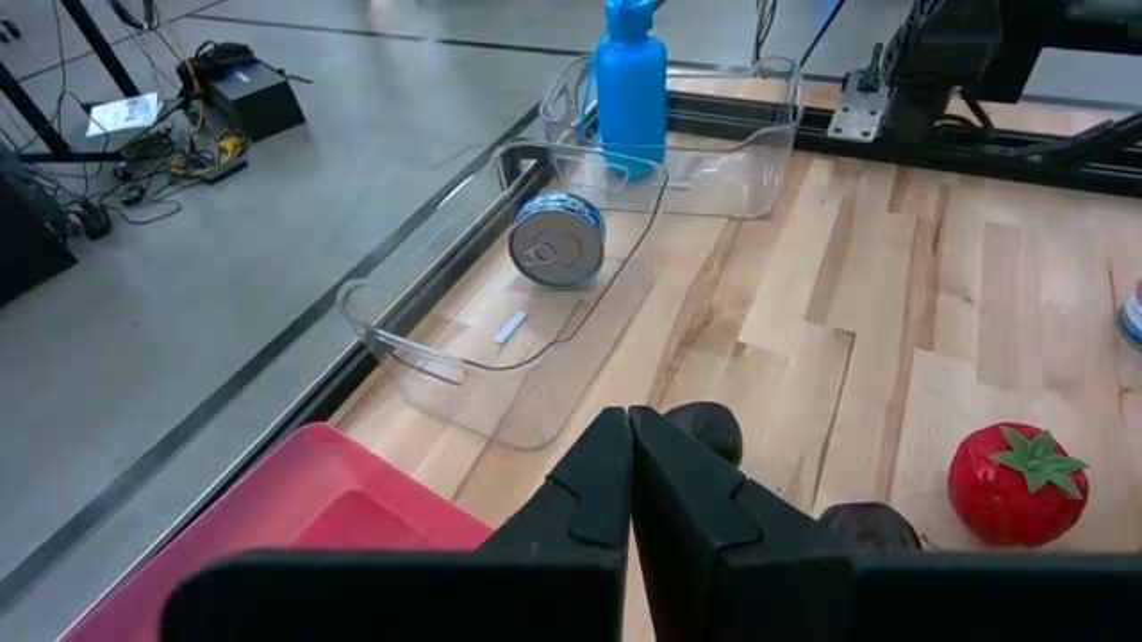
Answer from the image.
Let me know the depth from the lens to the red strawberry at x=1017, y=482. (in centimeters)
31.3 centimeters
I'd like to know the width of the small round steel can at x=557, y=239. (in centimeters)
8.4 centimeters
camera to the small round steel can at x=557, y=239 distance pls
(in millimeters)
508 millimeters
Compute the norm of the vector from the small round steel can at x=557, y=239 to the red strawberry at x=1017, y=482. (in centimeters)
36.1 centimeters
